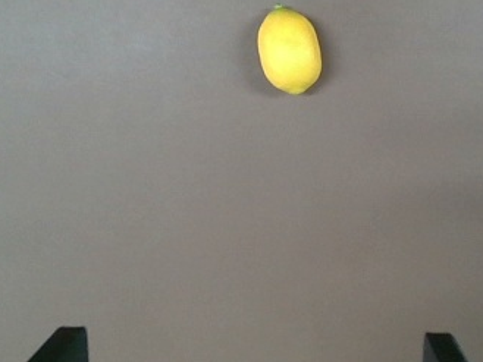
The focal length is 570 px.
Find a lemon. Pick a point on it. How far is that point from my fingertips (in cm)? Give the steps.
Where the fingertips would meet: pixel (256, 360), depth: about 16.4 cm
Lemon: pixel (289, 47), depth: about 55.7 cm
Ahead = object depth - fingertip depth = 55.7 - 16.4 = 39.3 cm
Right of the fingertips: about 0.8 cm
Down from the fingertips: about -15.8 cm
Straight-line distance = sqrt(ahead^2 + right^2 + down^2) = sqrt(39.3^2 + 0.8^2 + (-15.8)^2) = 42.4 cm
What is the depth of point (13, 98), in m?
0.633
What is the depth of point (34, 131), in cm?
63.8
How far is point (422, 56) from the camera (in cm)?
61.7
